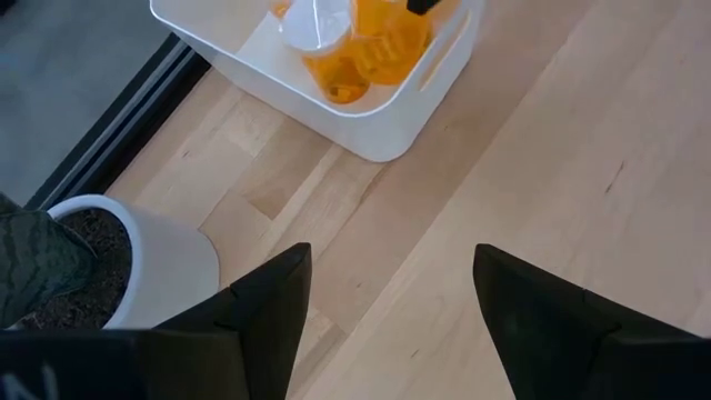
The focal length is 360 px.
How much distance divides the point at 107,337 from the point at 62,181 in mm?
354

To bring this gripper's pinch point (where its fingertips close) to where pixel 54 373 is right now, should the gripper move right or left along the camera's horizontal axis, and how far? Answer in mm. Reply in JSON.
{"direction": "left", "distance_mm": 41}

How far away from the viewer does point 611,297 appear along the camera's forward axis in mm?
206

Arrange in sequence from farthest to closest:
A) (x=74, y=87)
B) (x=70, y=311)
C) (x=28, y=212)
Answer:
(x=74, y=87)
(x=70, y=311)
(x=28, y=212)

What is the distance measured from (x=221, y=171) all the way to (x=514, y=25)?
0.254 meters

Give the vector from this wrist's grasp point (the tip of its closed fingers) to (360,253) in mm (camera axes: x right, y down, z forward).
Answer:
(-9, 15, 135)

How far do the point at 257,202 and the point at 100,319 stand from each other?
12.0cm

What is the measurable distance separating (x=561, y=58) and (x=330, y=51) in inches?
6.56

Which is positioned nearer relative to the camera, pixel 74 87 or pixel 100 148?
pixel 100 148

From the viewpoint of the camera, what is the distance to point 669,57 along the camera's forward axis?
0.238 m

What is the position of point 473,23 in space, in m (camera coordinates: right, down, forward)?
(0.071, -0.111, 0.221)

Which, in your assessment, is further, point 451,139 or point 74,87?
point 74,87

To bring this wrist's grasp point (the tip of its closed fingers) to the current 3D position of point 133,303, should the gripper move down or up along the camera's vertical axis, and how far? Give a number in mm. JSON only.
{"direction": "down", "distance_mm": 34}

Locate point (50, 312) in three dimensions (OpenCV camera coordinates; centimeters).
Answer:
(-16.6, 5.9, 19.1)

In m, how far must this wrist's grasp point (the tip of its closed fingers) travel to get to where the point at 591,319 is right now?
0.056

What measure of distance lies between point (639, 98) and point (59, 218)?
37.1 cm

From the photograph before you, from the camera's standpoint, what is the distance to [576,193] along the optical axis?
22.6cm

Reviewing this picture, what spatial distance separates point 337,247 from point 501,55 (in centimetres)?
18.6

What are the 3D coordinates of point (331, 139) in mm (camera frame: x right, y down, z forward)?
(-20, -47, 263)

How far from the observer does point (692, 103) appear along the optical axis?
0.227 m

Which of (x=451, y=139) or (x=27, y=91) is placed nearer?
(x=451, y=139)

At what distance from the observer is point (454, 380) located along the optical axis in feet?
0.690

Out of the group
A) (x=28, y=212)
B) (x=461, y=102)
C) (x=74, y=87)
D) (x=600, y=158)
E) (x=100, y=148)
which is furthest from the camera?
(x=74, y=87)

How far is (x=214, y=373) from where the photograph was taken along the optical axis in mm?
54

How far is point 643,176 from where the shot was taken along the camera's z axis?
22.1 cm

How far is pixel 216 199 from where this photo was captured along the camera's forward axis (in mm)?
281

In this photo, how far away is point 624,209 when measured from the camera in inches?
8.56
